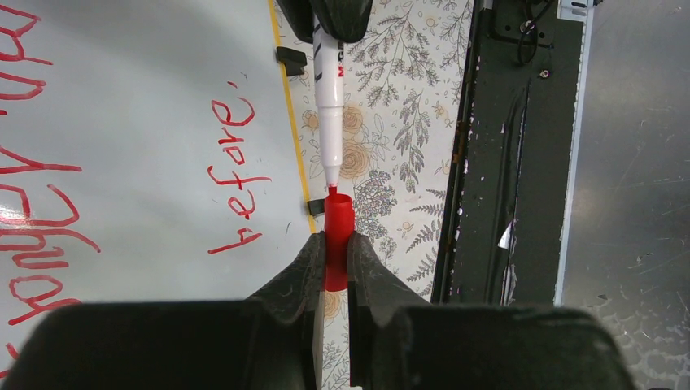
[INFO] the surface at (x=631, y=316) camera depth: 39.0 centimeters
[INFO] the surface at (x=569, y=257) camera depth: 38.4 centimeters
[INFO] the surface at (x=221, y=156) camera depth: 25.9 centimeters
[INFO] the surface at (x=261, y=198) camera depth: 28.4 centimeters
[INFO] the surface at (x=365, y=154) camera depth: 36.3 centimeters
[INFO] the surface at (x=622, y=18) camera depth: 39.8 centimeters
